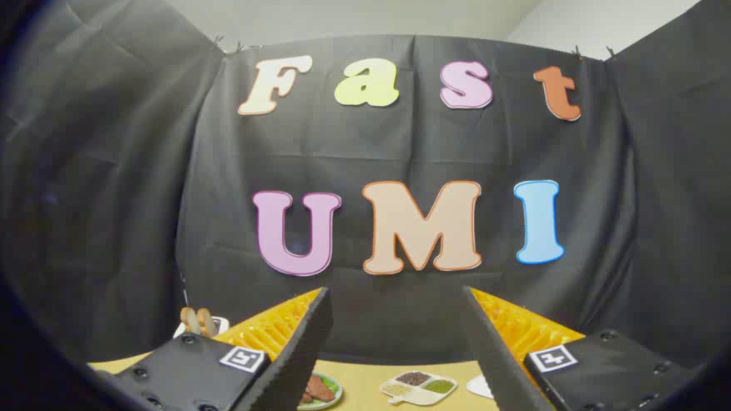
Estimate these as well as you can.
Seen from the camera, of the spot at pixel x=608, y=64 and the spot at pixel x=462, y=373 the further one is the spot at pixel x=608, y=64.
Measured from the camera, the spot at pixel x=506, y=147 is 78.0 centimetres away.
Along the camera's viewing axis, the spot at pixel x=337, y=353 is 76.6 centimetres out.
